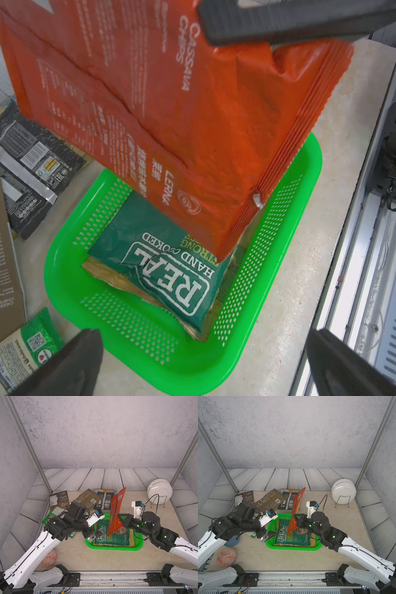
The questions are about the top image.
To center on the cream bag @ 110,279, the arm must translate left.
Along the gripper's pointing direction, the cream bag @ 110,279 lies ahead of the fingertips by eighteen centimetres.
